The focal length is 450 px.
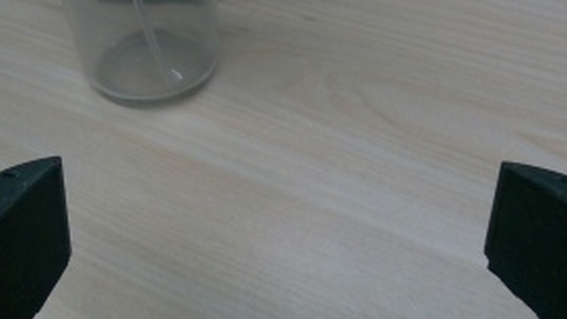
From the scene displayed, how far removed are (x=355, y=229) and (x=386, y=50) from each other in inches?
4.18

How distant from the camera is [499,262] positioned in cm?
9.3

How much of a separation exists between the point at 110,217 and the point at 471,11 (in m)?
0.218

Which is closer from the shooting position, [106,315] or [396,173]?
[106,315]

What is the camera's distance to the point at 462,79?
8.54 inches

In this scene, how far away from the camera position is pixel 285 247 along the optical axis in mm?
151

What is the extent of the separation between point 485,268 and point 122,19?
0.150 m

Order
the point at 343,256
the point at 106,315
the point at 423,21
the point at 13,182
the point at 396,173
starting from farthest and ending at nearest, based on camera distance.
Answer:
1. the point at 423,21
2. the point at 396,173
3. the point at 343,256
4. the point at 106,315
5. the point at 13,182

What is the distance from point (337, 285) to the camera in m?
0.145

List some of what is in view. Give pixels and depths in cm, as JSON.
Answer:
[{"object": "bottle", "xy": [139, 11], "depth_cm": 15.2}]

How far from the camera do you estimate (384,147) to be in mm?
185

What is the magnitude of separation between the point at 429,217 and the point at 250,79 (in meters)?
0.095

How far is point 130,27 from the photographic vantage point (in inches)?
6.17

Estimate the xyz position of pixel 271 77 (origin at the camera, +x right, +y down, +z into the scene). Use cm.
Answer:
(-0.6, -3.8, 20.6)

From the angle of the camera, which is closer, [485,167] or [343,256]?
[343,256]

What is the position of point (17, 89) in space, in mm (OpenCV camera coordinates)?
(-118, -31, 185)

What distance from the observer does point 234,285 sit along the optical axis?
0.141m

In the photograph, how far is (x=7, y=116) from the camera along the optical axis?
0.574ft
